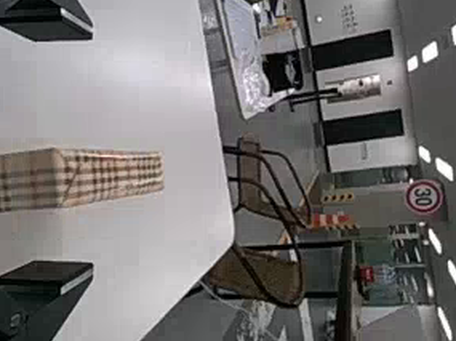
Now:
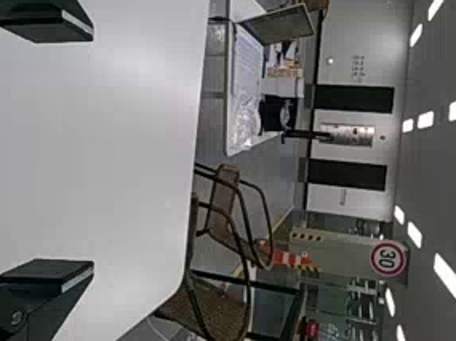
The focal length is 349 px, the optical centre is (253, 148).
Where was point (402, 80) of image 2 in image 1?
[396, 20]
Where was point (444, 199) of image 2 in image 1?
out of view
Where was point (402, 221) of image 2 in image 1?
[429, 159]
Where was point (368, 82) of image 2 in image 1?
[362, 30]
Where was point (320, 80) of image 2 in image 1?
[314, 41]
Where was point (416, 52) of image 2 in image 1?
out of view
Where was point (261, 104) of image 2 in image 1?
[265, 65]
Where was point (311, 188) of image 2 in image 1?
[330, 150]
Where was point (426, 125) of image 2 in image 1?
[431, 57]
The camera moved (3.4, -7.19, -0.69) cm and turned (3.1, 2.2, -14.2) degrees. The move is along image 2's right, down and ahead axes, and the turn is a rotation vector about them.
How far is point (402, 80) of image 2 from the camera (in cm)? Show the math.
Match in image 1: (396, 20)
Lens distortion: small
Corrected for the turn = (396, 20) rotated by (-3.1, -2.2, 14.2) degrees = (402, 79)
Parallax in y = 79 − 80 = -1 px, too small to triangulate
Estimated depth ≈ 946.3 cm
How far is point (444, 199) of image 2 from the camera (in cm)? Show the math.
Match in image 1: out of view, so can't triangulate
Estimated depth ≈ 538.9 cm
